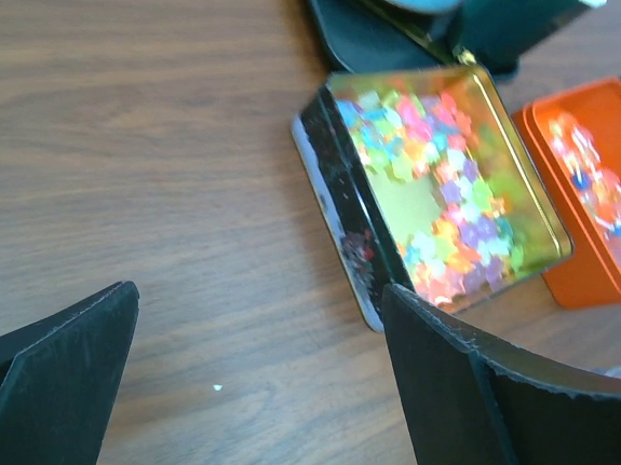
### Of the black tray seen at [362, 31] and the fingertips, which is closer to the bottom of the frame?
the fingertips

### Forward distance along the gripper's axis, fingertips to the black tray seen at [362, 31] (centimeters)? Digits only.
30.3

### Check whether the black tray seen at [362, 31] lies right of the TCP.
yes

